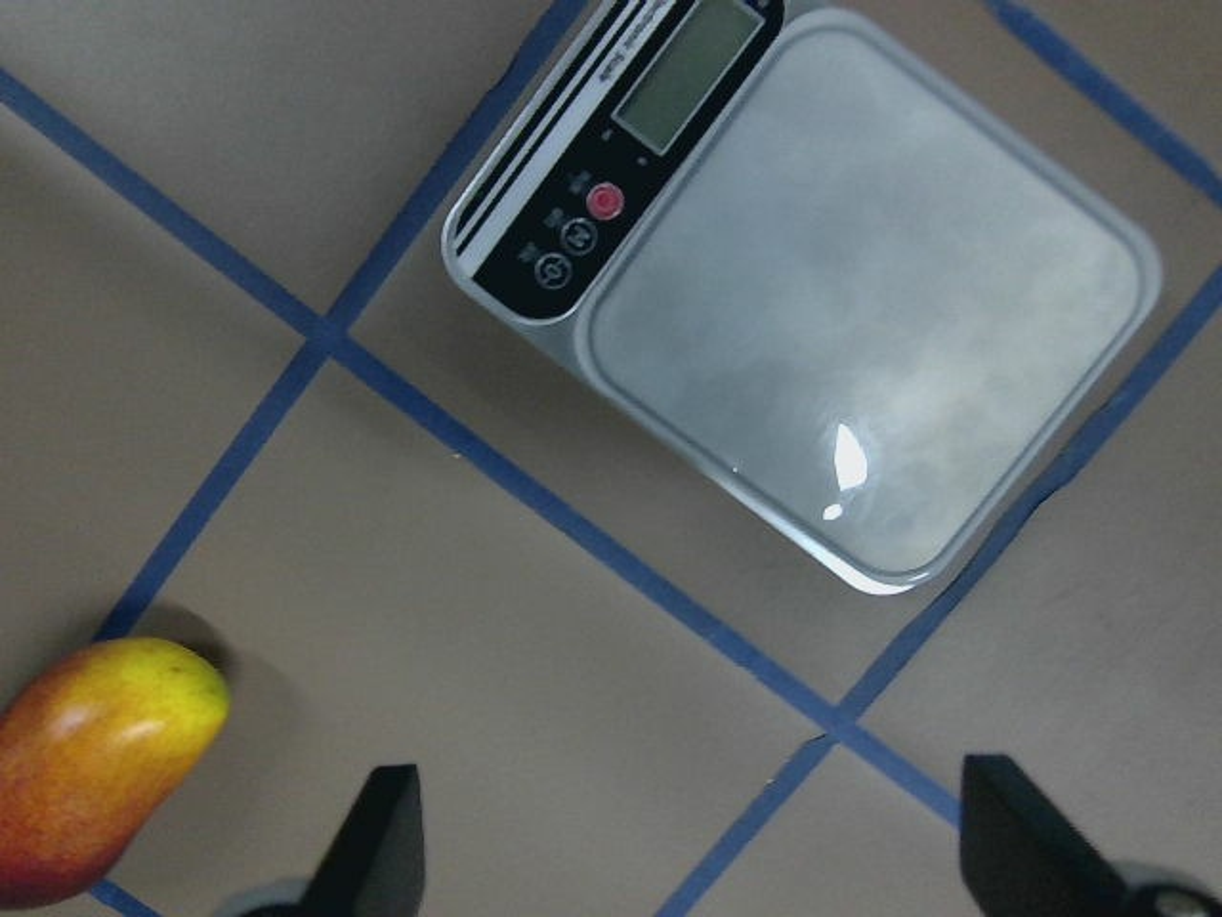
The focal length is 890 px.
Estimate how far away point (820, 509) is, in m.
0.290
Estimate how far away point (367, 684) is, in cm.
33.8
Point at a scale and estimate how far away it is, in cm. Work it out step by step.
Location: (745, 214)
Opposite edges: (554, 70), (1045, 443)
Span in the image = sqrt((1045 - 554)^2 + (443 - 70)^2) = 617 px
Physical span ≈ 20.0 cm
Distance = focal length * physical span / span in the image = 890 * 20.0 / 617 = 28.8 cm
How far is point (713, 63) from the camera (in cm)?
28.6
